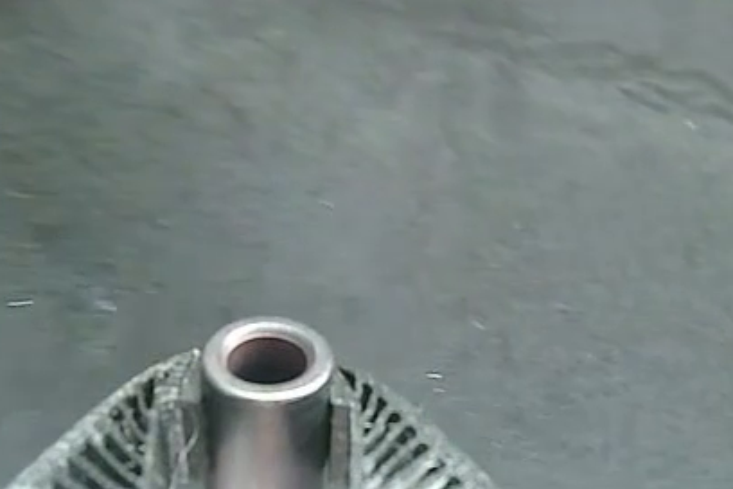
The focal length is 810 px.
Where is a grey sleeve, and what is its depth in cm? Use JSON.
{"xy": [266, 448], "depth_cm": 11.7}
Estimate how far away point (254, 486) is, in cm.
12.0
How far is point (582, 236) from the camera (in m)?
0.253
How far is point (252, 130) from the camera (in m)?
0.227
